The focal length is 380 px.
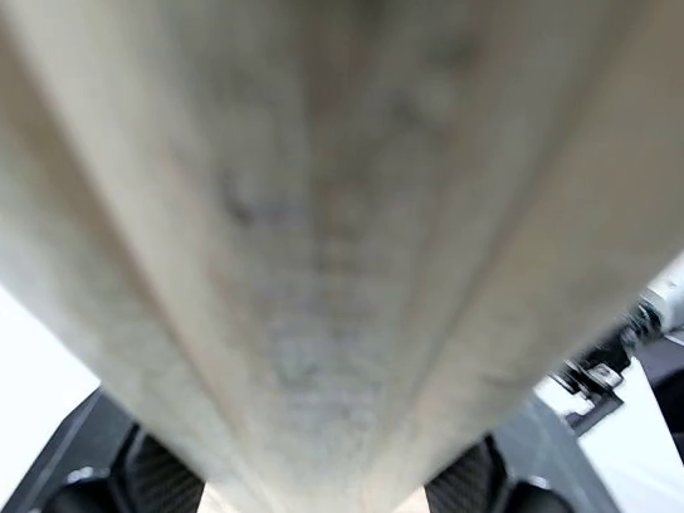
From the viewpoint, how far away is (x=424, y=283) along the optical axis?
4.3 centimetres

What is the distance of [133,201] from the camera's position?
0.123 ft

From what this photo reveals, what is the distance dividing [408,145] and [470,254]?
0.045 feet

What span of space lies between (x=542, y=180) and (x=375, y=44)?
0.066 feet

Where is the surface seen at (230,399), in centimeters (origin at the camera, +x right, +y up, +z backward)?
(-1.6, -2.1, -5.4)

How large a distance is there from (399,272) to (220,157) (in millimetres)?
22

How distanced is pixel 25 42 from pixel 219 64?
1.6cm

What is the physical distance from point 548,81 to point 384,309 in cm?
2.7

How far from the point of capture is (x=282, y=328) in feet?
0.150

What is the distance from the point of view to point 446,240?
0.133 feet

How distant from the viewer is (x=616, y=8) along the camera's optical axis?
0.033 meters

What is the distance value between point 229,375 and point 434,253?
3.2 centimetres

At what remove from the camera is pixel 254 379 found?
51 millimetres

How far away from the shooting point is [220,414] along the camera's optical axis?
2.21 inches

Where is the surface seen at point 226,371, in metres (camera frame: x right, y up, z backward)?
(-0.016, -0.016, -0.050)

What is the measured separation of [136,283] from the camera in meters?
0.042

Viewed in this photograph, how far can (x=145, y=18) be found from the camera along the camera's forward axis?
3.1 cm

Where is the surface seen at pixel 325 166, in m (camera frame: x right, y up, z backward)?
(-0.002, 0.008, -0.036)
